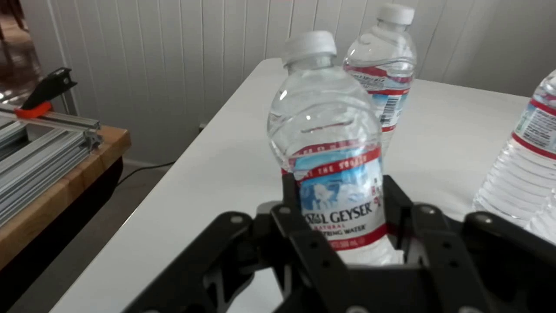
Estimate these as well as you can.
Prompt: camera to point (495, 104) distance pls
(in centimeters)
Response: 70.3

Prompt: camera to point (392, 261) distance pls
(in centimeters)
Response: 15.2

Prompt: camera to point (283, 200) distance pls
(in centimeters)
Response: 14.0

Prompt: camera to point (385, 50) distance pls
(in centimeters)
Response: 26.1

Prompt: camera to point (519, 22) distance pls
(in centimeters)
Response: 107.0

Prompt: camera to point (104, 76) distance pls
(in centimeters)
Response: 138.1

